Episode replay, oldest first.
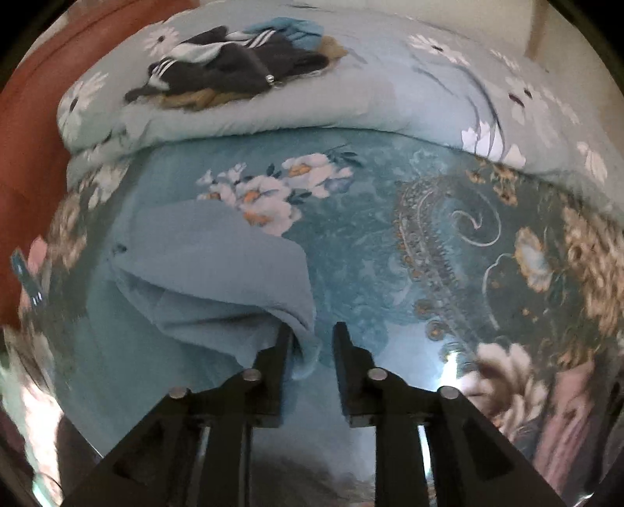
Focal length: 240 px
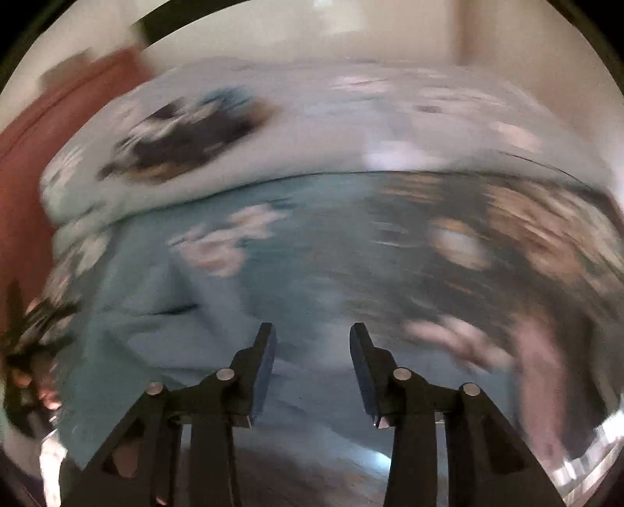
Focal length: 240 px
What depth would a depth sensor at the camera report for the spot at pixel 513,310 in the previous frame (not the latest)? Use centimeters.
19.2 centimeters
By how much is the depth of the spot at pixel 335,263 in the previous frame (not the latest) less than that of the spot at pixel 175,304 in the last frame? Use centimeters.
7.8 centimeters
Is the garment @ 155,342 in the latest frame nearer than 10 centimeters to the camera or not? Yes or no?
no
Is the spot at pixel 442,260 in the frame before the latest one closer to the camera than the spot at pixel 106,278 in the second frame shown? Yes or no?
yes
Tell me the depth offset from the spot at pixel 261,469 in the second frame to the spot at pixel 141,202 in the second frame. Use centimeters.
24.1 centimeters
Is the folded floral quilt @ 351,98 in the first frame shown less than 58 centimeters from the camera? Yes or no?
yes
